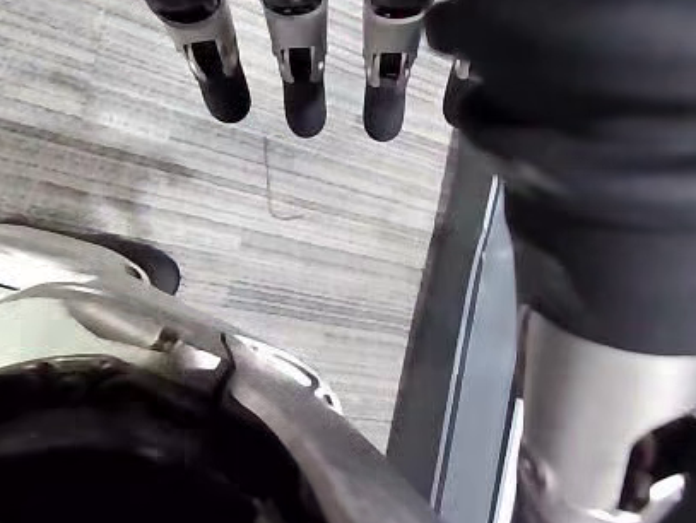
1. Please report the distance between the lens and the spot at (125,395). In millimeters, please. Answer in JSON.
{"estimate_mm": 139}
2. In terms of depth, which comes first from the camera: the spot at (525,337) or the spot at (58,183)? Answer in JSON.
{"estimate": "spot at (525,337)"}
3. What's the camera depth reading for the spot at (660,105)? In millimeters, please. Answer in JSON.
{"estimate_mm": 53}
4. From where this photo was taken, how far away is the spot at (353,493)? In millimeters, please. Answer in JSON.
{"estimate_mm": 95}
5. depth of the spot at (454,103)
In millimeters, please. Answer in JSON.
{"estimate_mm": 80}
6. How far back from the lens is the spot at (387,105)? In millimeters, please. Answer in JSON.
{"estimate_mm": 179}
